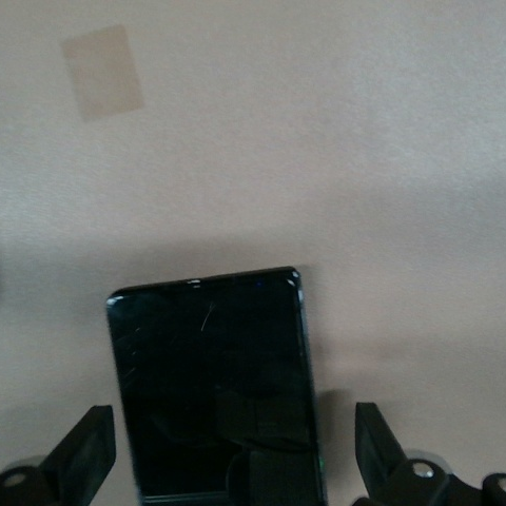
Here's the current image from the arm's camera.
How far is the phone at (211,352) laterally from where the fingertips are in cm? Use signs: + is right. -0.8
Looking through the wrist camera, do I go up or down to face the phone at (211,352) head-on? up
